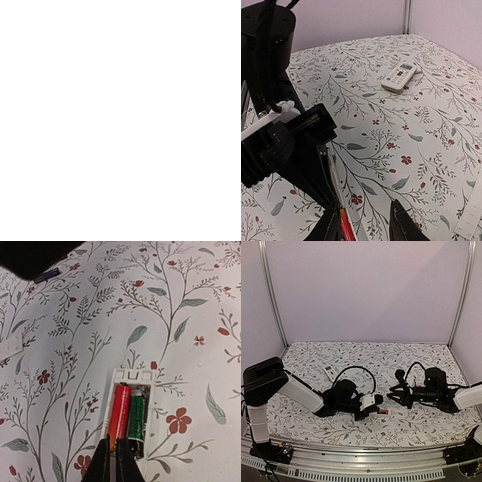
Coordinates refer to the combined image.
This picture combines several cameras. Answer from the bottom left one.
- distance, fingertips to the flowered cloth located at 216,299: 0.17 m
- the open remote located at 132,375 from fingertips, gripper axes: Right by 0.01 m, up by 0.02 m and forward by 0.04 m
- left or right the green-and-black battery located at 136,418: Right
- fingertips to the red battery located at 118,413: 0.02 m
